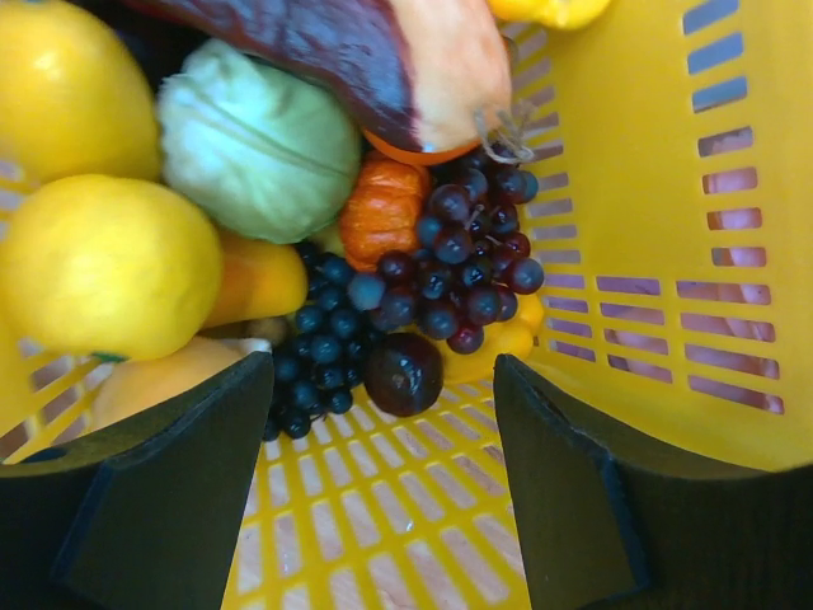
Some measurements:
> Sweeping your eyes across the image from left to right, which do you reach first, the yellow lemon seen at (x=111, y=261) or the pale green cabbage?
the yellow lemon
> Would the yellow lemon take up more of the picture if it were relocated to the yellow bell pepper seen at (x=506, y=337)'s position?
no
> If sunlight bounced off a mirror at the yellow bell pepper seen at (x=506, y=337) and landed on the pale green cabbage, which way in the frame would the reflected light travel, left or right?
left
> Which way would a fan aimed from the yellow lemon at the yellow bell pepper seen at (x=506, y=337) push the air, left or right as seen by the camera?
right
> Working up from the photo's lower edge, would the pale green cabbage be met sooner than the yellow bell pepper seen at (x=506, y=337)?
no
